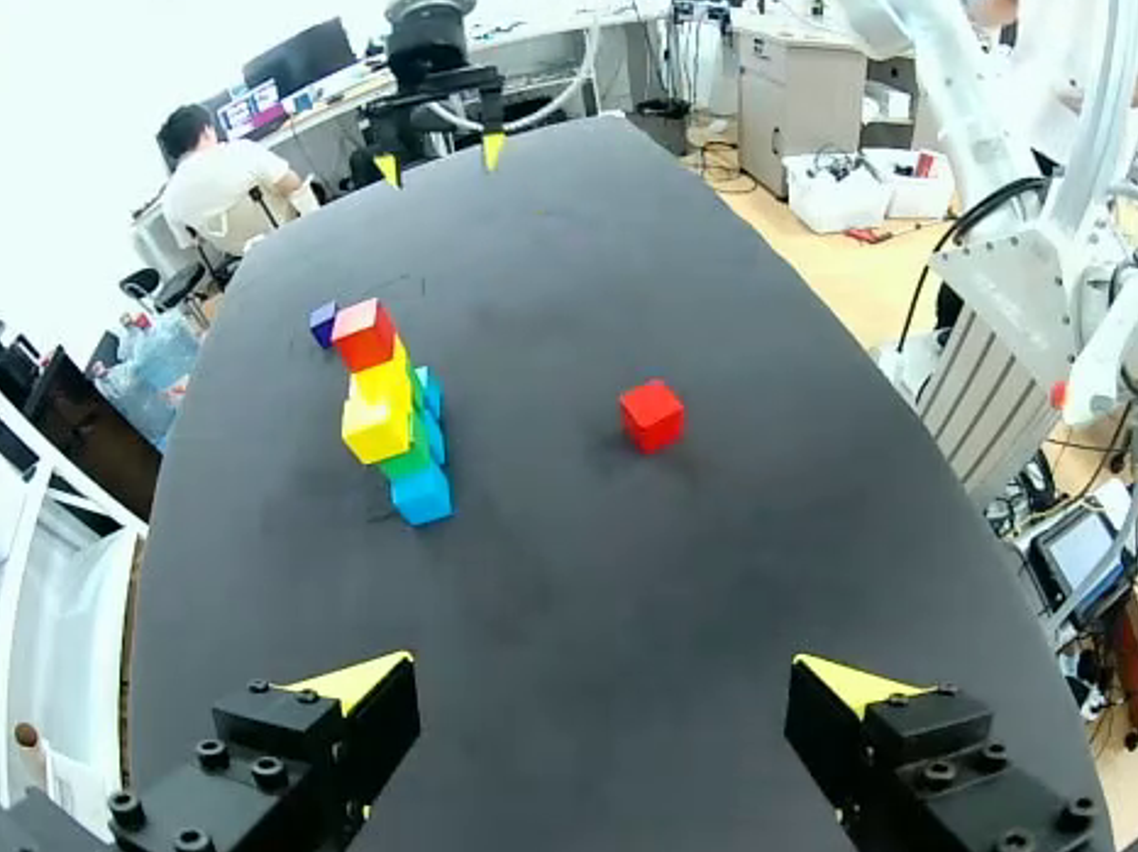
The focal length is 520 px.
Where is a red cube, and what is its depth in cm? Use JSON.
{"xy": [655, 413], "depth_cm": 32.2}
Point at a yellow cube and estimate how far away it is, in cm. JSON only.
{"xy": [372, 426], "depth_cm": 27.2}
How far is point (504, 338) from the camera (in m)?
0.425
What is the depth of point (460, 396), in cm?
39.4
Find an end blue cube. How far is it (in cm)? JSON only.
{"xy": [421, 499], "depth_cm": 31.5}
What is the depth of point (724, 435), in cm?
34.1
